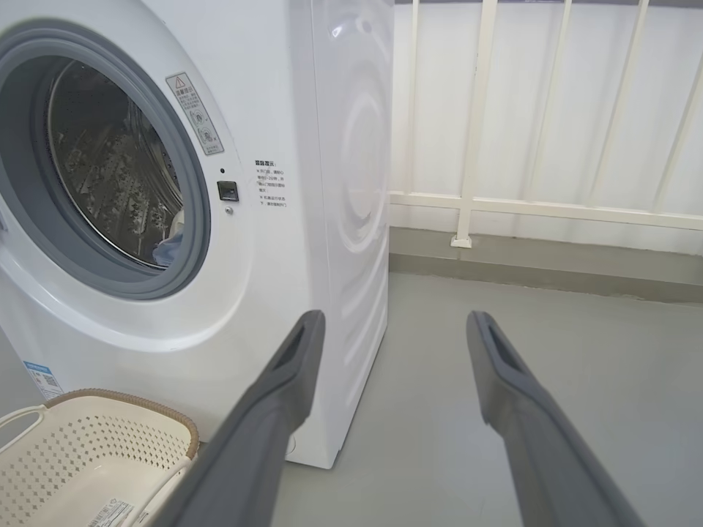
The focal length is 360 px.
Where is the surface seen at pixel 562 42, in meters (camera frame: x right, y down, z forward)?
(0.556, -0.589, 0.892)

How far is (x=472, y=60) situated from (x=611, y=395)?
90.9 centimetres

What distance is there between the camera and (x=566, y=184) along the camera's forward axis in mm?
1054

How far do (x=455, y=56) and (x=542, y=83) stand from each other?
0.843 ft

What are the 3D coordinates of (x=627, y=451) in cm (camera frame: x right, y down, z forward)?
(45.8, 31.5, 55.4)

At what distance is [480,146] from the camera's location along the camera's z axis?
3.551ft

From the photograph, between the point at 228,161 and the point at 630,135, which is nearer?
the point at 228,161

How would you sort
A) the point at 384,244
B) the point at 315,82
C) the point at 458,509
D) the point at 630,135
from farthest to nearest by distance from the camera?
1. the point at 630,135
2. the point at 384,244
3. the point at 458,509
4. the point at 315,82

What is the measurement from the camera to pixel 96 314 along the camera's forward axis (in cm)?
54.9

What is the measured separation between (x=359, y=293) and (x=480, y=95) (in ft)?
2.435

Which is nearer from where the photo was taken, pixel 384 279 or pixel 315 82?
pixel 315 82

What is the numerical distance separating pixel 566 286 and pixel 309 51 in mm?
1020

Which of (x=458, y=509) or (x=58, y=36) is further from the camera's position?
(x=458, y=509)

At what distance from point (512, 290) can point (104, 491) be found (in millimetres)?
1019

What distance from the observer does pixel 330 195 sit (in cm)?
41.2

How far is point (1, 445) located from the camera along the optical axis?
0.502m

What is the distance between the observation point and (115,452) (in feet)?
1.965

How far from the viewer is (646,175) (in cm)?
97.1

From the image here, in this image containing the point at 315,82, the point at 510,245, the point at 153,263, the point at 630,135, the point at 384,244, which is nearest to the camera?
the point at 315,82

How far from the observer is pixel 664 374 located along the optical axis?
70.3cm

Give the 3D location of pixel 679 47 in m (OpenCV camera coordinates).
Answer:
(0.844, -0.561, 0.823)

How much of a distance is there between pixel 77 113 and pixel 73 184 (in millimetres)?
104

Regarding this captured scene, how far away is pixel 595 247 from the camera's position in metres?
1.166
